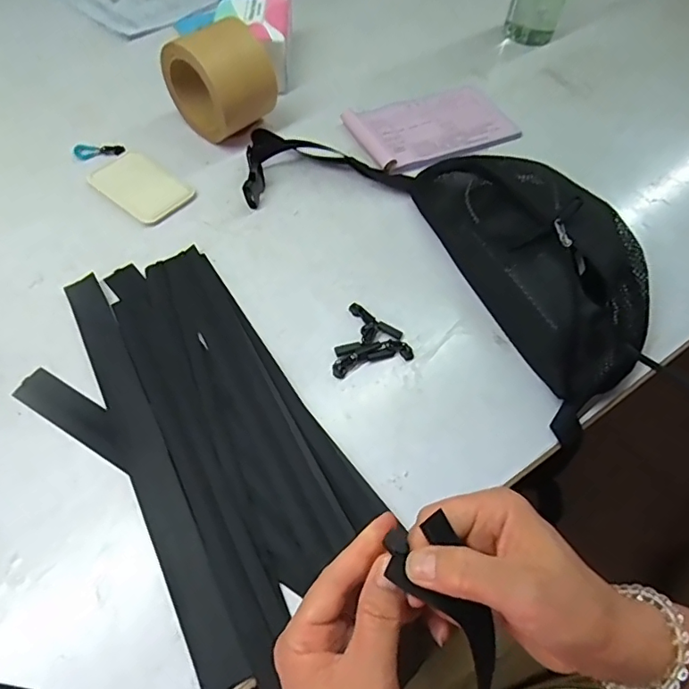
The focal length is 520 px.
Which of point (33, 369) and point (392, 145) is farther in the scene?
point (392, 145)

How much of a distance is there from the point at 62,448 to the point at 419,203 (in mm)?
401

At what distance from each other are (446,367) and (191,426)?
8.64 inches

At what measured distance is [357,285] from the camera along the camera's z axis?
1.614 ft

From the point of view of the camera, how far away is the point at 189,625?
1.112 feet

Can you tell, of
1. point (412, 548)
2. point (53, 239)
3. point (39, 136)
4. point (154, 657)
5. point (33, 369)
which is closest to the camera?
point (412, 548)

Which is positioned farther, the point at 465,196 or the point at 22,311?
the point at 465,196

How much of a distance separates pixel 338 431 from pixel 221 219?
0.258 meters

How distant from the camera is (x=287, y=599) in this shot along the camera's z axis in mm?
351

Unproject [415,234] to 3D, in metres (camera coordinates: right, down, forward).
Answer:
(0.072, -0.113, 0.529)

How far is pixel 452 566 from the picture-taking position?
9.70 inches

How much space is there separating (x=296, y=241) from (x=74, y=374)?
23.5cm

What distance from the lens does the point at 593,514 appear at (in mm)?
1296

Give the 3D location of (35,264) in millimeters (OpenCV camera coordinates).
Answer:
(-294, -76, 493)

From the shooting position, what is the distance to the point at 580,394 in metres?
0.427

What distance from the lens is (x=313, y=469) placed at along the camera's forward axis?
15.54 inches

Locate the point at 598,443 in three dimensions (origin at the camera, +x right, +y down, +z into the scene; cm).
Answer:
(61.4, 23.9, 125.4)

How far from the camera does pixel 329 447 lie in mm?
406

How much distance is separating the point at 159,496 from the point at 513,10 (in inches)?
30.23

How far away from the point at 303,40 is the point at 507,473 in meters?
0.692

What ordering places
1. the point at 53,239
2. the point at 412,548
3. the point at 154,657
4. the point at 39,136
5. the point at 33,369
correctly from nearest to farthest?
the point at 412,548
the point at 154,657
the point at 33,369
the point at 53,239
the point at 39,136

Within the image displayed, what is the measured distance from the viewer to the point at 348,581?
0.272 m

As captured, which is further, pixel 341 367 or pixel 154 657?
pixel 341 367
